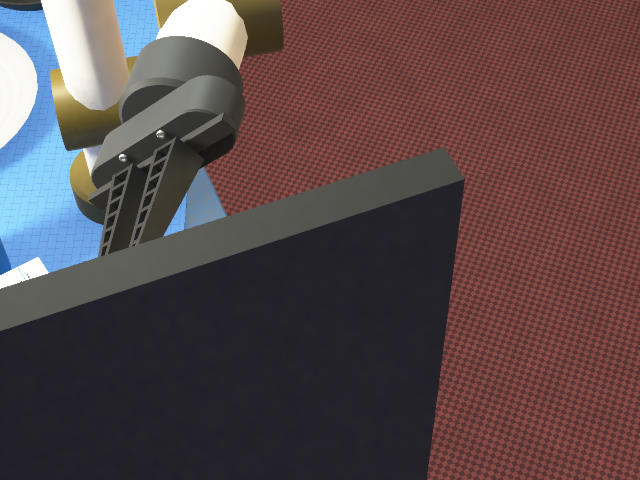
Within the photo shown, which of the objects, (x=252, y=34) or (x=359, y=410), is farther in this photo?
(x=252, y=34)

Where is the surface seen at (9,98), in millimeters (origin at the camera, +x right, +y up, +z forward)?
(-318, 145, 1109)

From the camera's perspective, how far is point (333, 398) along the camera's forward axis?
1.800ft

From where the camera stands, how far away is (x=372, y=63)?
2.49 metres

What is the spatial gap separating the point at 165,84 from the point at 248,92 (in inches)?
72.41

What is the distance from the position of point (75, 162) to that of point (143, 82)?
16.35 inches

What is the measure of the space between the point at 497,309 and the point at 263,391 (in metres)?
1.58

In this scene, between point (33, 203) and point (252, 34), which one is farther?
point (33, 203)

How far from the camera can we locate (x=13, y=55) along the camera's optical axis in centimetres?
113.6

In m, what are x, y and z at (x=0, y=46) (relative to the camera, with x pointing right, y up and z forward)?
(-0.338, 0.205, 1.146)

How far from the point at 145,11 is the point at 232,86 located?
64.1 cm

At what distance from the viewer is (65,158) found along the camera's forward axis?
106.9 centimetres

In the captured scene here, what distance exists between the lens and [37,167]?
1062mm

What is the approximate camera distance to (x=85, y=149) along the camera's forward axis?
0.97m

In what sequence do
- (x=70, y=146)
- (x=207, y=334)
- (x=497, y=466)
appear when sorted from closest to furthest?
1. (x=207, y=334)
2. (x=70, y=146)
3. (x=497, y=466)

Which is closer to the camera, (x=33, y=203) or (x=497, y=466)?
(x=33, y=203)

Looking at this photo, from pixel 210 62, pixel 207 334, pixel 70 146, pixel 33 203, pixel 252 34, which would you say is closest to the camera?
pixel 207 334

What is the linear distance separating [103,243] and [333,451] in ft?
0.56

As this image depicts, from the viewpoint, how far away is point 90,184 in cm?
99.9

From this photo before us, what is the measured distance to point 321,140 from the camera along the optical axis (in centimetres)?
234.2

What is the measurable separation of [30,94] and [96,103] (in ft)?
0.71

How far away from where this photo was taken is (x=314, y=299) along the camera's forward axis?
1.564 ft

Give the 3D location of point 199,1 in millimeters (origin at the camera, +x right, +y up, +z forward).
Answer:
(-75, 149, 675)
